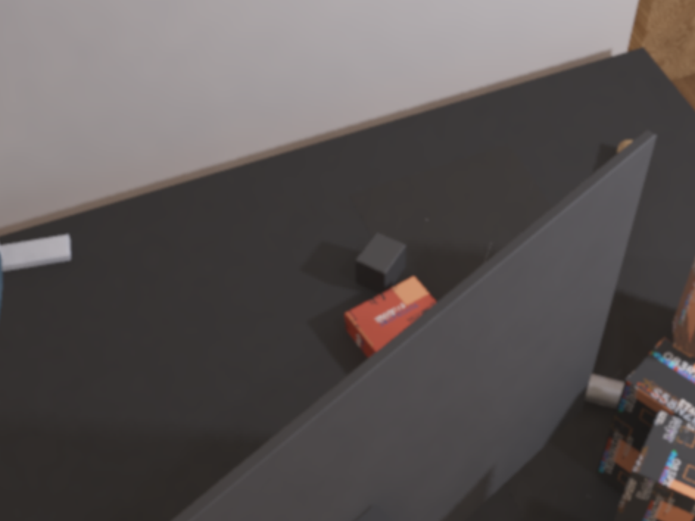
the block at x=380, y=264 depth (from camera)	1.23 meters
the spot at x=13, y=374 distance from lens	1.21 meters
depth gap the spot at x=183, y=149 vs the spot at x=177, y=393	0.20 meters
the spot at x=167, y=250 depth beyond the spot at x=617, y=480	0.19 meters
the spot at x=389, y=302 range from camera	1.22 meters
